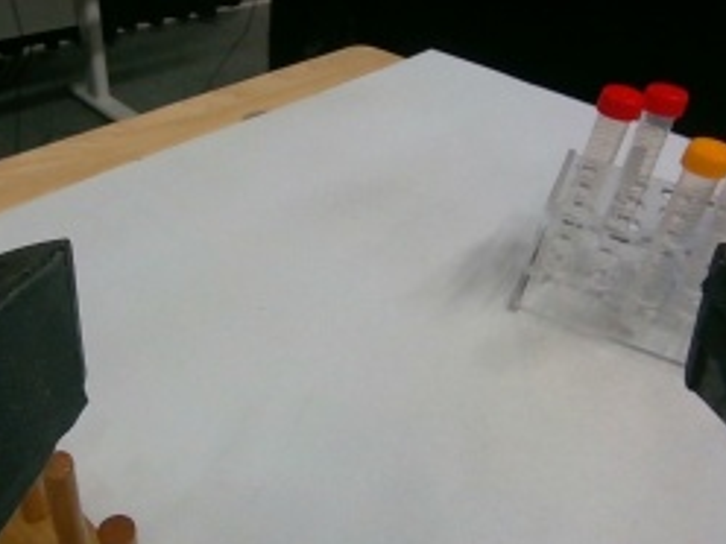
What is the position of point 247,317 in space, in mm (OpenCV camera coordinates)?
(-64, 25, 349)

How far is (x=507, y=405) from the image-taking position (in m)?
0.324

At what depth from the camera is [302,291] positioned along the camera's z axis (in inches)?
14.62

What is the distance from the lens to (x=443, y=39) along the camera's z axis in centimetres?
130.0

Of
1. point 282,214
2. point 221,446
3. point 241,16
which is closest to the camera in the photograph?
point 221,446

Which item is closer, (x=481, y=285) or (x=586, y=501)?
(x=586, y=501)

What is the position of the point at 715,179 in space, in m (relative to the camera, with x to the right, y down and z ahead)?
(0.163, -0.043, 0.303)

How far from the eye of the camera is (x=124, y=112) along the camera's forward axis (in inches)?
69.28

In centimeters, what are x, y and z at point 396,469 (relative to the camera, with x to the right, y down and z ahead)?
(1.4, 8.7, 28.6)

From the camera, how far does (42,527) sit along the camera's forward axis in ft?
0.740

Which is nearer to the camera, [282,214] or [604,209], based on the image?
[604,209]

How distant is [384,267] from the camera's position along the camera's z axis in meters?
0.399

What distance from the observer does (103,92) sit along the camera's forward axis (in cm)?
178.3

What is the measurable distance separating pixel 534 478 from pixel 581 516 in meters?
0.024

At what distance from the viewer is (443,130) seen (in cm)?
56.5

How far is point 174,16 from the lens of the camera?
2.403 meters

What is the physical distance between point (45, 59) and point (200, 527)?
223.8 cm

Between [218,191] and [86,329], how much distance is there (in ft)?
0.499

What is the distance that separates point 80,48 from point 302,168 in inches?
81.39

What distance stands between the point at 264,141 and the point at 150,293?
0.198 meters

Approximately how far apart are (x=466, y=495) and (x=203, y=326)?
0.158 metres

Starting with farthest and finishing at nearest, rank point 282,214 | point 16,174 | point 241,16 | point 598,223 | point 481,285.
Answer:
point 241,16 > point 16,174 > point 282,214 > point 481,285 > point 598,223

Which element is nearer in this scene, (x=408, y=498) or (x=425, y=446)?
(x=408, y=498)
